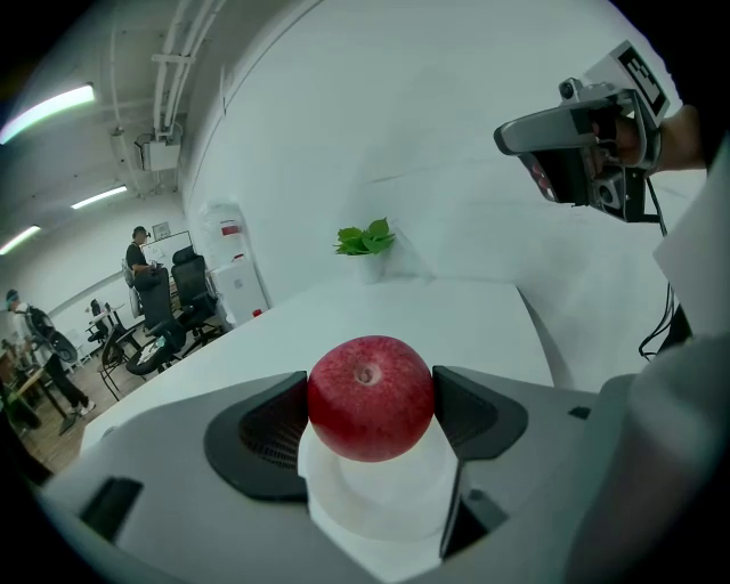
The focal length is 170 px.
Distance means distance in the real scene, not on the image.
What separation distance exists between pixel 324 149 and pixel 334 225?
29.4 cm

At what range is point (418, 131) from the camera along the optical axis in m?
0.362

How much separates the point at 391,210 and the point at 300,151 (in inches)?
19.68

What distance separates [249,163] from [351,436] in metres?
1.333

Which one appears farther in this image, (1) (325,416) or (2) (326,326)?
(2) (326,326)

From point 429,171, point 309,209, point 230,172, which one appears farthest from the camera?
point 230,172

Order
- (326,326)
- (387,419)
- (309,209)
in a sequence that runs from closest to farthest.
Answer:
(387,419)
(326,326)
(309,209)

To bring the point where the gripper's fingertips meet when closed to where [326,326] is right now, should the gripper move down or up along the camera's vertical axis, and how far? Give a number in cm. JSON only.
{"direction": "down", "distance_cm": 2.8}

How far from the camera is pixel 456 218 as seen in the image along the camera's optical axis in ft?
1.336

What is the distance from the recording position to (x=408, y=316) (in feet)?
1.113

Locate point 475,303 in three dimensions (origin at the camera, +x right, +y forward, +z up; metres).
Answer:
(0.235, 0.334, -0.034)

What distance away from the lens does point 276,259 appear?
0.964 metres

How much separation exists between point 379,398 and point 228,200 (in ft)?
5.154

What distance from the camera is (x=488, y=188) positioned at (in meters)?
0.336

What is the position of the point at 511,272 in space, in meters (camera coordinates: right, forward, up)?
(0.385, 0.376, 0.044)

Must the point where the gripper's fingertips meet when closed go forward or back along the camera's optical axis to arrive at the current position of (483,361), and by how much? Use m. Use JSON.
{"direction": "forward", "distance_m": 0.092}

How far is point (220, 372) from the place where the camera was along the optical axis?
0.817 ft

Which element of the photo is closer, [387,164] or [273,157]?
[387,164]

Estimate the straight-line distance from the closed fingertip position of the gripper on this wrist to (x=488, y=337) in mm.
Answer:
232

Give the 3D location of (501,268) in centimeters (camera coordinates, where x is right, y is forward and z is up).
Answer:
(35.9, 38.8, 5.3)

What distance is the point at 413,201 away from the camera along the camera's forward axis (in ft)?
1.478

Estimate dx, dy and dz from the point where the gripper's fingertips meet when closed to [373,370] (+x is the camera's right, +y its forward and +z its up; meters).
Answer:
(-0.005, -0.035, 0.016)

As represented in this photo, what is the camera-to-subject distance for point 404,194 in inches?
17.97

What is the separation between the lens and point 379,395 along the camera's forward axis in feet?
0.210

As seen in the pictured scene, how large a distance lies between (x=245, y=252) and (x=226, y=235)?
0.194 metres

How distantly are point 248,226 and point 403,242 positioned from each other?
1.132 metres

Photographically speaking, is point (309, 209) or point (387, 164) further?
point (309, 209)
